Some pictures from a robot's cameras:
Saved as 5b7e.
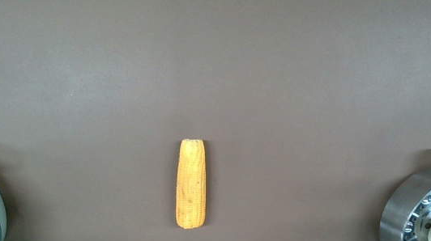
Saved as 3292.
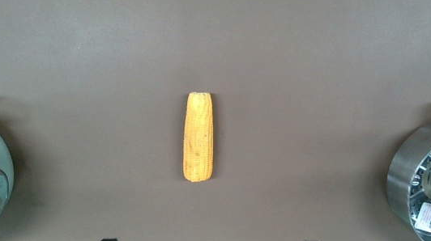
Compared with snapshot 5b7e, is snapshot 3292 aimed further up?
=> No.
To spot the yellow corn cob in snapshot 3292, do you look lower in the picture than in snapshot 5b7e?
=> No.
